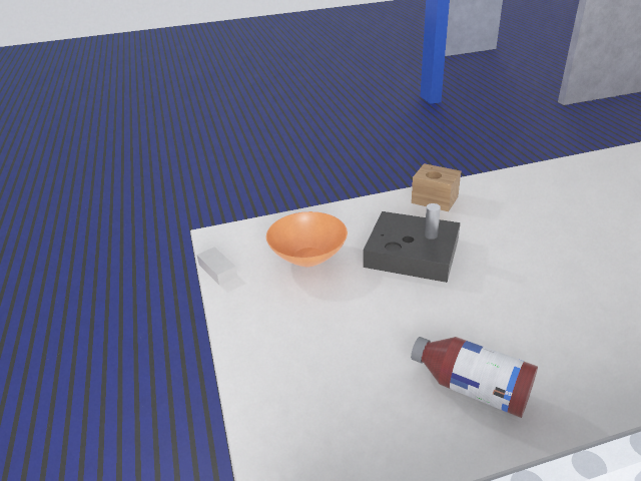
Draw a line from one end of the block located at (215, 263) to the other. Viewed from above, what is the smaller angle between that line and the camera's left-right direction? roughly 52°
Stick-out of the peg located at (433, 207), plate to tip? roughly 5.2 centimetres
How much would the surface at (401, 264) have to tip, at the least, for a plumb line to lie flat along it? roughly 0°
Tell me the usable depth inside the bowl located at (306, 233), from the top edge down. roughly 4.6 centimetres
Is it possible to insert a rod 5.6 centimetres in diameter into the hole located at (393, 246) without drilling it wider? no
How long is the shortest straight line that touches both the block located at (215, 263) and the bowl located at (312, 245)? roughly 6.0 centimetres
